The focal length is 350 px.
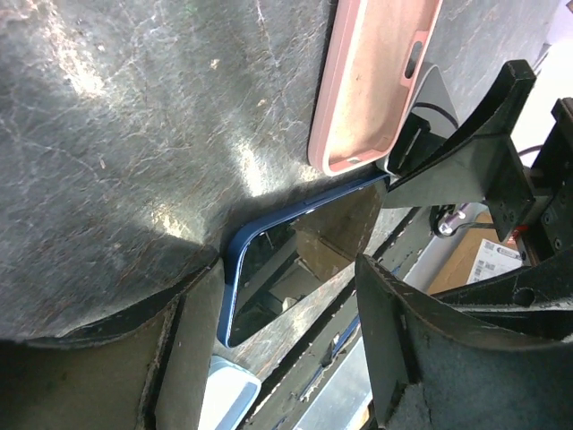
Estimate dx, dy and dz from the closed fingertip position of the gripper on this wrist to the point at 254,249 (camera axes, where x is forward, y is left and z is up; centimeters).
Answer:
(0.6, 1.5, 0.4)

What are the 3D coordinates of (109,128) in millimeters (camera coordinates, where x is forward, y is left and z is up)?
(92, 48, 23)

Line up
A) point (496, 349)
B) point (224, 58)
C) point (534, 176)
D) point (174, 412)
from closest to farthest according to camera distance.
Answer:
point (496, 349)
point (174, 412)
point (224, 58)
point (534, 176)

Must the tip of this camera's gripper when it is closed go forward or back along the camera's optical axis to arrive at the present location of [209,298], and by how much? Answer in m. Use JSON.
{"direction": "back", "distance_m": 0.025}

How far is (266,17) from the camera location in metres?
0.11

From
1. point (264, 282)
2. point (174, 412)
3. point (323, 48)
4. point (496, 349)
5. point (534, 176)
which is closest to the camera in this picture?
point (496, 349)

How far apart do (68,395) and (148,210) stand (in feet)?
0.22

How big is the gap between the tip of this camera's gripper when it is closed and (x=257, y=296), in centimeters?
3.6

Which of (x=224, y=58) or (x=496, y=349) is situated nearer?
(x=496, y=349)

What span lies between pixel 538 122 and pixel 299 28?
70.2cm

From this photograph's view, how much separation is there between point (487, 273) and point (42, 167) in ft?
2.33

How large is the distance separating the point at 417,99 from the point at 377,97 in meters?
0.06

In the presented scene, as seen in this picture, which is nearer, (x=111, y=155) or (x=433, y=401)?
(x=433, y=401)

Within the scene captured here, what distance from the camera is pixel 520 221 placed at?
0.21m

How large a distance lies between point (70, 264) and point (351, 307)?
275 mm

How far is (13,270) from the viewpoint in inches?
3.49

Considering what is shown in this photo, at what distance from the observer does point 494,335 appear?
65 millimetres

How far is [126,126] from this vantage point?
0.10 metres

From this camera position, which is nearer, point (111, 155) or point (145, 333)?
point (145, 333)

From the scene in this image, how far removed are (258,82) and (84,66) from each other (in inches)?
2.28

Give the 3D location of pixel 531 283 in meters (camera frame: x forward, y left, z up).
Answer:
(0.151, -0.104, -0.029)

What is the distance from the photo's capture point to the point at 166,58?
0.10 m

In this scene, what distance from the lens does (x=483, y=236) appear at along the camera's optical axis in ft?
2.27

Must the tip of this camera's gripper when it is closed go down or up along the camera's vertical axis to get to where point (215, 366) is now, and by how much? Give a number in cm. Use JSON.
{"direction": "down", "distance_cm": 5.5}

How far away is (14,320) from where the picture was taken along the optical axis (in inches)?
3.71

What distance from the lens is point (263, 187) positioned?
0.15m

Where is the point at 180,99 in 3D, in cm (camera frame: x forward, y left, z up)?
(10.4, 3.3, 3.5)
